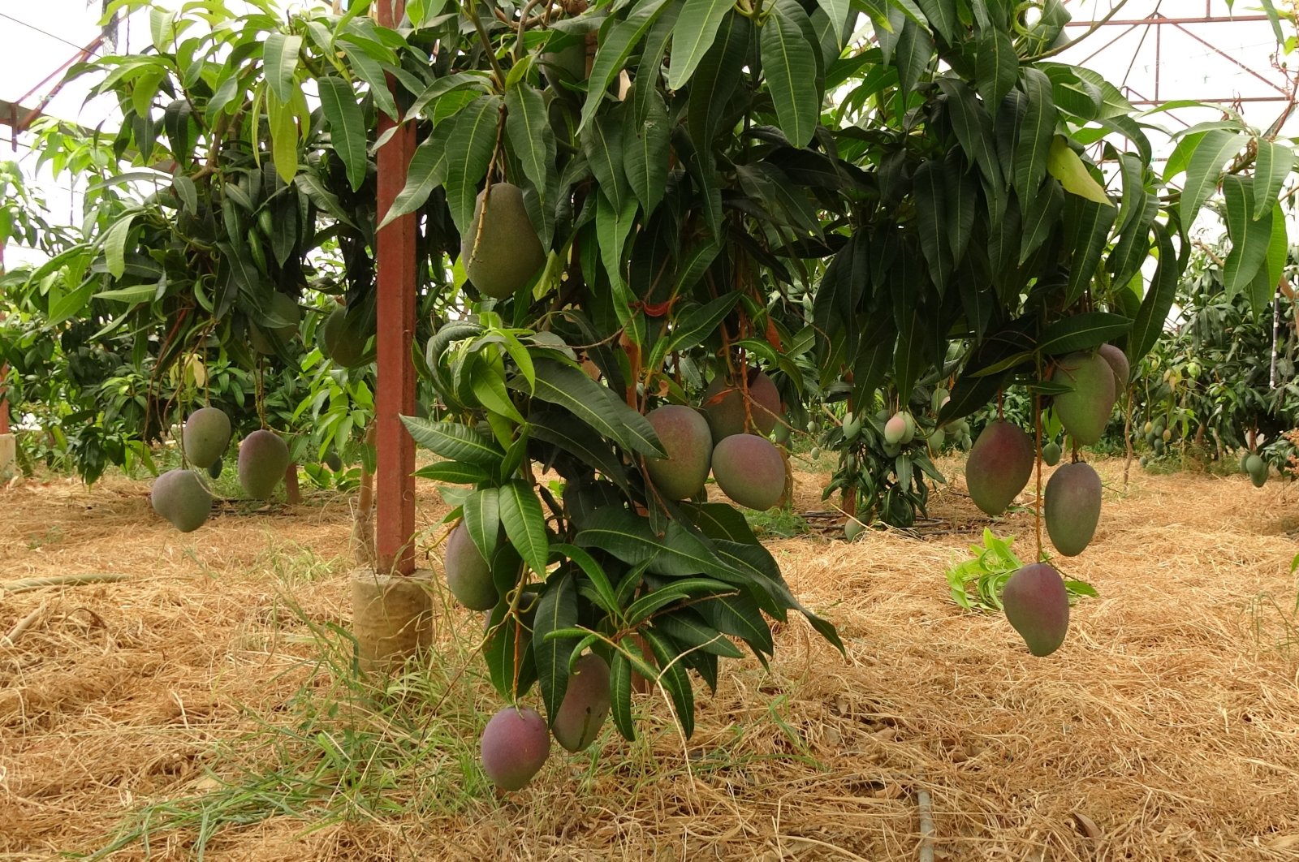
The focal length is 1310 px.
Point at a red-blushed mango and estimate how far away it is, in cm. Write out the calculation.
Pixel: (500, 243)
Opposite edges: (500, 299), (502, 183)
Apparent size = √((502 - 500)² + (299 - 183)²) = 116 px
Actual size ≈ 11.8 cm
Depth = focal length · actual size / apparent size = 1310 · 11.8 / 116 = 133.3 cm
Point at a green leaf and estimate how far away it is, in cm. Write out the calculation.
Pixel: (532, 140)
Opposite edges: (520, 82), (549, 246)
Apparent size = √((549 - 520)² + (246 - 82)²) = 167 px
Actual size ≈ 16.3 cm
Depth = focal length · actual size / apparent size = 1310 · 16.3 / 167 = 127.9 cm
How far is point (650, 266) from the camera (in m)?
1.398
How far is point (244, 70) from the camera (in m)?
1.667
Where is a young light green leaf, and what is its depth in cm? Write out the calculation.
Pixel: (554, 647)
Opposite edges: (550, 722), (558, 575)
Apparent size = √((558 - 550)² + (722 - 575)²) = 147 px
Actual size ≈ 14.2 cm
Depth = focal length · actual size / apparent size = 1310 · 14.2 / 147 = 126.5 cm
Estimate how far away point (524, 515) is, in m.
1.230
